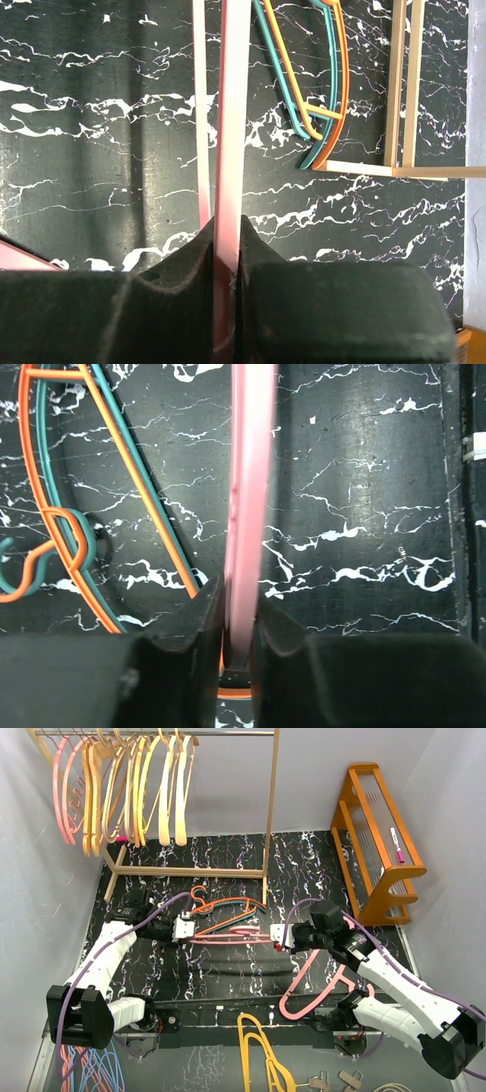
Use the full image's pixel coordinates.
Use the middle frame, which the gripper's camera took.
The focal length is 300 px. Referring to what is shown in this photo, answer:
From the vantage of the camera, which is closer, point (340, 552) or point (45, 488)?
point (340, 552)

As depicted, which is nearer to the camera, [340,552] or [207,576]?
[340,552]

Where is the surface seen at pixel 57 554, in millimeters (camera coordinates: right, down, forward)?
(-180, 6, 296)

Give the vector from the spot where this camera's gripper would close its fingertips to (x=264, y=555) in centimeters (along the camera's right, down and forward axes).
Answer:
(2.4, -1.2, 10.7)

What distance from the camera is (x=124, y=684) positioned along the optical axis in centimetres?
4.0

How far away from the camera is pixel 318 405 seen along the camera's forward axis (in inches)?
9.65

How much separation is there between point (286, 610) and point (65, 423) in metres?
0.278

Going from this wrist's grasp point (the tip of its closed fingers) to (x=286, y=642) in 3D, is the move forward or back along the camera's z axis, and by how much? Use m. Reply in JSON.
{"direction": "back", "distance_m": 0.075}

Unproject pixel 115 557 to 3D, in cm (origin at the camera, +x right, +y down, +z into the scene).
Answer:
(-11.7, 0.9, 28.3)

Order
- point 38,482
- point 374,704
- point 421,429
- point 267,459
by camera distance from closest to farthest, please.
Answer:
point 374,704 → point 267,459 → point 421,429 → point 38,482

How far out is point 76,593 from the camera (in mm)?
293

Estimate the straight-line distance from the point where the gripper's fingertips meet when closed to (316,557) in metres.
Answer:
0.120

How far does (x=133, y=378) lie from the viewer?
276 mm

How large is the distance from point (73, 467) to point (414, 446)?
0.306m

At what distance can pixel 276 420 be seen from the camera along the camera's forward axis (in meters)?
0.251

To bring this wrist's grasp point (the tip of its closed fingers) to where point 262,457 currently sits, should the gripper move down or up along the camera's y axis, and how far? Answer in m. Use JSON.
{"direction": "up", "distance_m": 0.041}

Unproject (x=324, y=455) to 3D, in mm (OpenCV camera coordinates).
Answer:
(72, -76, 245)

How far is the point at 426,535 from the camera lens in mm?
232

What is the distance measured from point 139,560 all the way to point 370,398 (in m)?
0.242

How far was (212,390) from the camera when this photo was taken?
26.2 cm

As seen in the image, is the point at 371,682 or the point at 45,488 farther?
the point at 45,488

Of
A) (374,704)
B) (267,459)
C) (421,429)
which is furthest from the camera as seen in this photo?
(421,429)

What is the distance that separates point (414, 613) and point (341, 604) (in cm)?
5.7

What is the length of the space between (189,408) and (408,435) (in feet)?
0.606

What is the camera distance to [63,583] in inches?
11.62

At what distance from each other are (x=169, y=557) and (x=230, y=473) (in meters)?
0.094

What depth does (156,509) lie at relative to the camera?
0.841 feet
